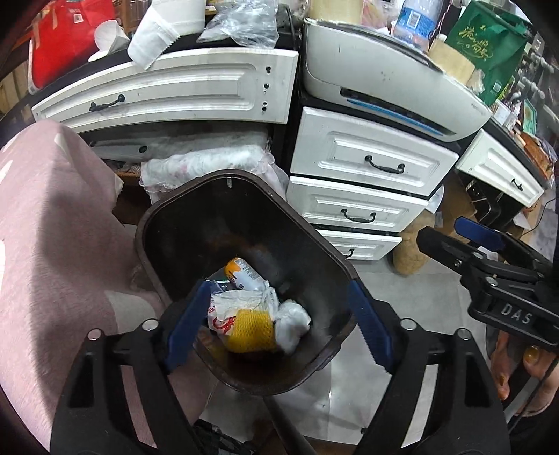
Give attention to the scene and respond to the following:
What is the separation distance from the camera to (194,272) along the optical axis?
45.2cm

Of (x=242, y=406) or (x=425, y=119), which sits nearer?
(x=425, y=119)

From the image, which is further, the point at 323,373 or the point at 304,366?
the point at 323,373

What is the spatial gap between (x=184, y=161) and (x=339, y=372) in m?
0.821

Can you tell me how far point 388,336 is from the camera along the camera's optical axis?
0.218 ft

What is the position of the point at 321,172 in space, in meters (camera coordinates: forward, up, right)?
(0.491, 0.127, 0.096)

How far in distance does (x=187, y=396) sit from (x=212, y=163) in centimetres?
41.7

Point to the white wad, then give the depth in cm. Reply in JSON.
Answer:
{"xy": [291, 320], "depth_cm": 38.8}

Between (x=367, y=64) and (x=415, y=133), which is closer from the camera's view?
(x=367, y=64)

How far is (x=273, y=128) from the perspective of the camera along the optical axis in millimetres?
436

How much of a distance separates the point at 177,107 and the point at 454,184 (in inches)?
42.16

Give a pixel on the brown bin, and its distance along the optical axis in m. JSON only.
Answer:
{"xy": [244, 195], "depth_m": 0.349}

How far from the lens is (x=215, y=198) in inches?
13.74

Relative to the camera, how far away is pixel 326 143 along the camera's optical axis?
0.422 meters

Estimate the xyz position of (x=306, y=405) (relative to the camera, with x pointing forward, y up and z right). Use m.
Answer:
(0.547, -0.618, 0.089)

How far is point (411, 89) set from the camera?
261 millimetres

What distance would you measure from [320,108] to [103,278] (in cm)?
42.3

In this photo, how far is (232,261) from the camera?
0.505 m

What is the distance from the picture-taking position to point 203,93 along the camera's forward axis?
1.039ft
